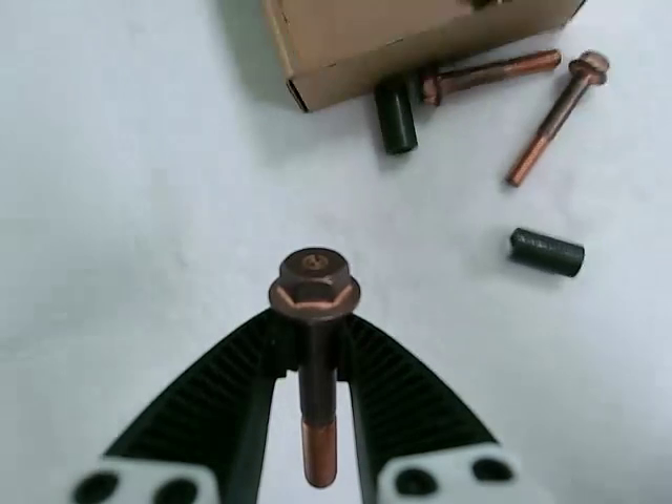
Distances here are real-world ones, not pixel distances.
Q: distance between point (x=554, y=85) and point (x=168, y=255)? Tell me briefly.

About 24.0 cm apart.

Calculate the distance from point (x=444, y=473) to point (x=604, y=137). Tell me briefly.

Roughly 24.0 cm in a straight line.

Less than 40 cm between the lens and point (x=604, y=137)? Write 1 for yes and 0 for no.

1

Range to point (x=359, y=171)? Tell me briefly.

27.2 cm or so.

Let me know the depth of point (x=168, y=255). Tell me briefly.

About 28.5 cm from the camera.

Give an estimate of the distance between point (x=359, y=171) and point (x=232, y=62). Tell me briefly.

10.1 cm

